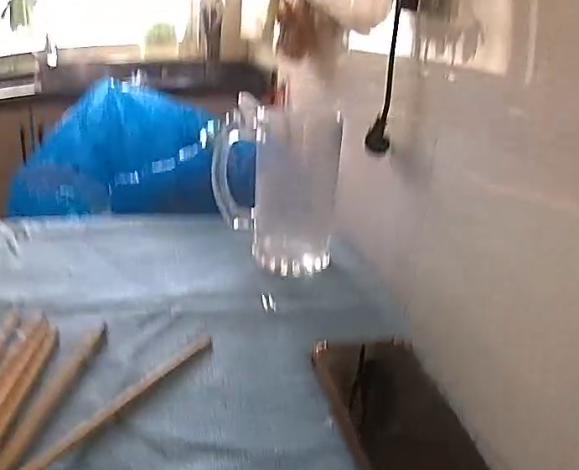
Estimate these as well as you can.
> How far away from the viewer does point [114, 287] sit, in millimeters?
434 mm, roughly.
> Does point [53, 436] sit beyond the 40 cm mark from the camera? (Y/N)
N
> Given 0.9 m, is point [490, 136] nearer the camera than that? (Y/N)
Y
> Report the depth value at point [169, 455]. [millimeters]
Close to 261 mm.
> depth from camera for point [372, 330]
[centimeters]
Roughly 41.4 cm.
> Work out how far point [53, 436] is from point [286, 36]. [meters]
They're about 0.985 m apart.
